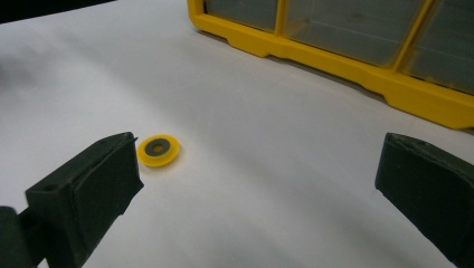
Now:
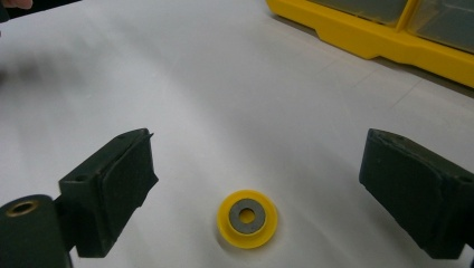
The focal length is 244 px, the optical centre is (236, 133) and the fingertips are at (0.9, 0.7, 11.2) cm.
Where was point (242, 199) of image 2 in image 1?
[155, 139]
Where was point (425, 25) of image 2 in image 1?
[296, 32]
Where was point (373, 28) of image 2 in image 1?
[262, 35]
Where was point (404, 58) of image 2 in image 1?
[282, 53]
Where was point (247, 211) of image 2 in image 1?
[158, 145]
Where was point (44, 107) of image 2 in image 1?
out of view
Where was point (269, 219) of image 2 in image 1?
[173, 148]
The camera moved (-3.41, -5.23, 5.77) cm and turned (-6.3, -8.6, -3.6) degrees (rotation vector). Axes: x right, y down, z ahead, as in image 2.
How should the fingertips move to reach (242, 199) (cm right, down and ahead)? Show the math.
Match in image 1: (155, 139)
Lens distortion: small
Corrected for the turn = (155, 139) rotated by (6.3, 8.6, 3.6) degrees = (194, 109)
Disparity in y = 109 − 199 = -90 px
Pixels from centre = 109 − 133 = -24 px
Depth = (focal length × move down − pixels from centre × move ahead) ÷ disparity = (244 × (-5.23) − (-24) × 5.77) ÷ (-90) = (-1276.12 − (-138.48)) ÷ (-90) = -1137.64 ÷ (-90) = 12.6 cm
Right of the camera = (x − centre x) × depth ÷ focal length = (242 − 236) × 12.6 ÷ 244 = 0.3 cm
Down from the camera = (y − centre y) × depth ÷ focal length = (199 − 133) × 12.6 ÷ 244 = 3.4 cm
From the fingertips = (right, down, depth) − fingertips = (0.3, 3.4, 12.6) − (0.9, 0.7, 11.2) = (-0.6, 2.7, 1.4) cm
Between the fingers? no
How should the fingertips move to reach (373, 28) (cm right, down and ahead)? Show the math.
Match in image 1: (262, 35)
Lens distortion: small
Corrected for the turn = (262, 35) rotated by (6.3, 8.6, 3.6) degrees = (310, 2)
Disparity in x = 310 − 373 = -63 px
Pixels from centre = 310 − 236 = 74 px
Depth = (focal length × move right − pixels from centre × move ahead) ÷ disparity = (244 × (-3.41) − 74 × 5.77) ÷ (-63) = (-832.04 − 426.98) ÷ (-63) = -1259.02 ÷ (-63) = 20.0 cm
Right of the camera ≈ 11.4 cm
Down from the camera ≈ -8.7 cm
From the fingertips = (right, down, depth) − fingertips = (11.4, -8.7, 20.0) − (0.9, 0.7, 11.2) = (10.5, -9.4, 8.8) cm
Between the fingers? no
